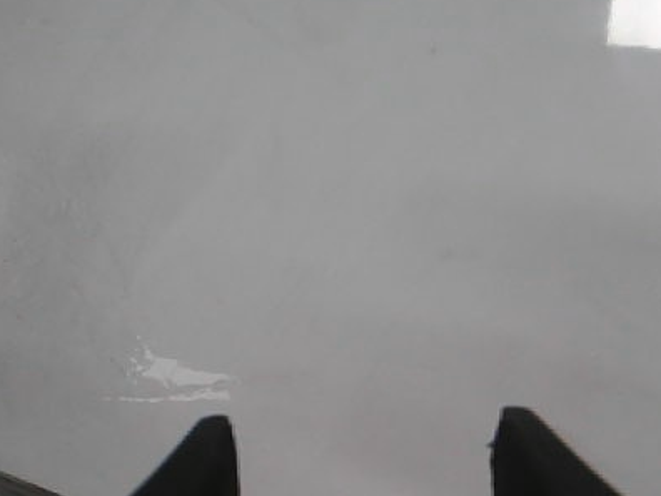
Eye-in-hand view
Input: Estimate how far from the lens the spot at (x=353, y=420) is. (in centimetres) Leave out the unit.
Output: 31.1
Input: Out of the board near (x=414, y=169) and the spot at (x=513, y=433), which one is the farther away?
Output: board near (x=414, y=169)
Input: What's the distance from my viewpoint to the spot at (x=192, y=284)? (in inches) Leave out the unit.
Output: 13.6
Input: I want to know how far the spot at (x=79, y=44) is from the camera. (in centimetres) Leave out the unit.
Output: 37.6
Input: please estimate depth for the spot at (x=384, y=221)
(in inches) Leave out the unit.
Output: 12.2
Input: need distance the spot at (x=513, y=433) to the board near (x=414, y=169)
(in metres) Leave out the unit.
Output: 0.207
